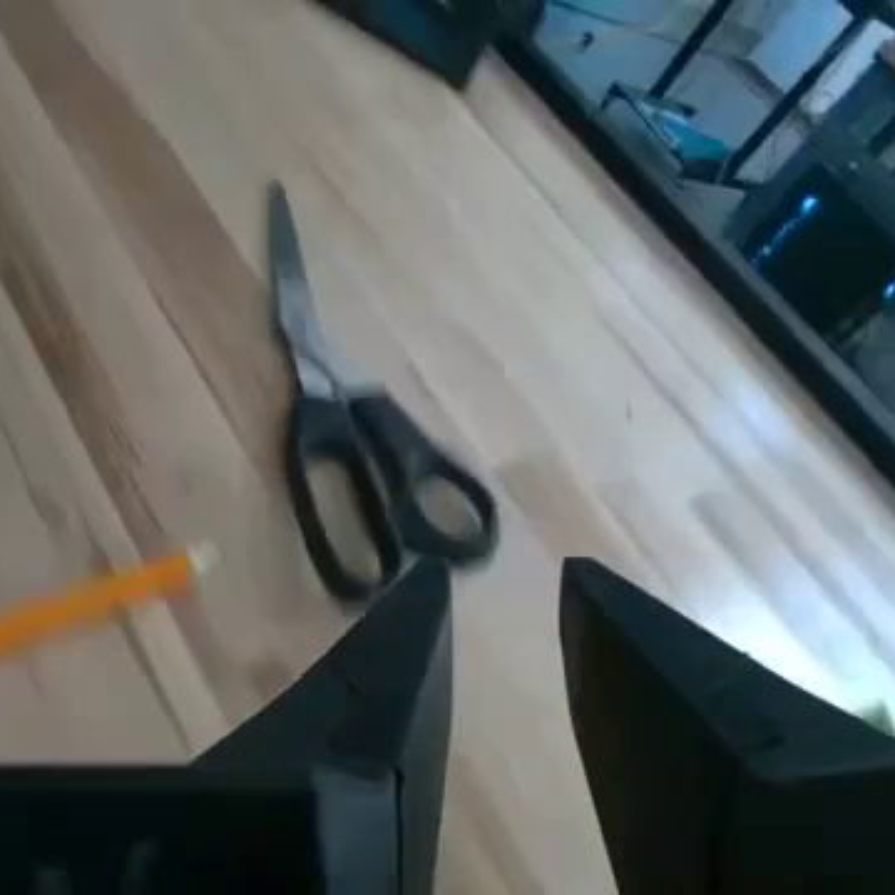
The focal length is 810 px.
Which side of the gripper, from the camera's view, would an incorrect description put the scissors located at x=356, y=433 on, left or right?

right

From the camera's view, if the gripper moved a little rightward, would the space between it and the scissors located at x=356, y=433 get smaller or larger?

larger

